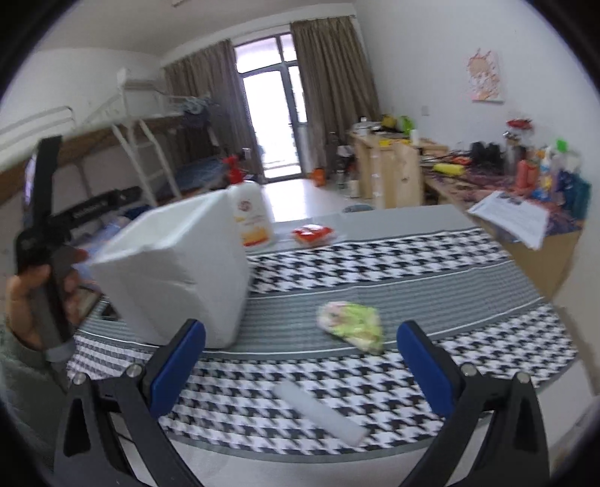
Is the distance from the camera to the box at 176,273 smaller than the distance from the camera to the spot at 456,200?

Yes.

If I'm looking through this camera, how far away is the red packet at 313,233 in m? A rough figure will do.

Approximately 0.45 m.

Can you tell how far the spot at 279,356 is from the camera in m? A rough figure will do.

Approximately 0.26 m.

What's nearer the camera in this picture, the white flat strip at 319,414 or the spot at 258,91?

The white flat strip at 319,414.

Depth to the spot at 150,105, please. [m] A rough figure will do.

Approximately 2.54 m.

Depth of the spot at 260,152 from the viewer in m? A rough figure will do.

Approximately 3.51 m.

